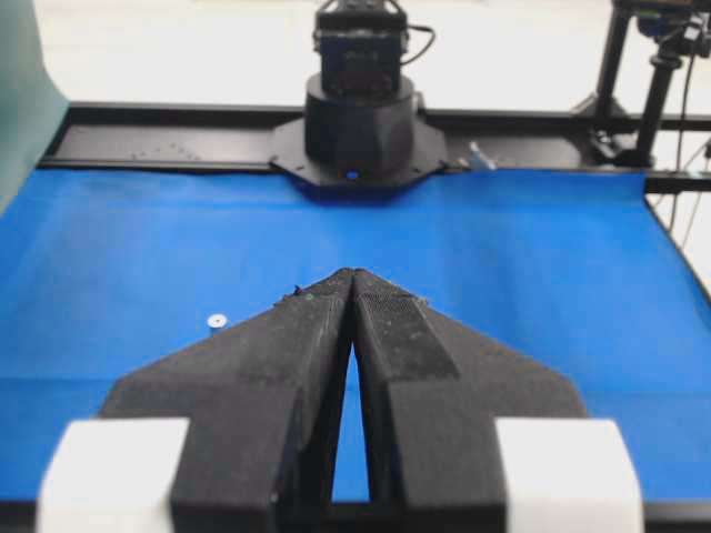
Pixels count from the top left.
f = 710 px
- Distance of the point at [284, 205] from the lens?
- around 70.5 centimetres
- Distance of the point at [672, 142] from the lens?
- around 88.3 centimetres
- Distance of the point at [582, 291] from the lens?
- around 60.7 centimetres
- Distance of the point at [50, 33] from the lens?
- around 293.2 centimetres
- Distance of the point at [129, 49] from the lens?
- around 290.0 centimetres
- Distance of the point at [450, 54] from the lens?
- around 299.5 centimetres
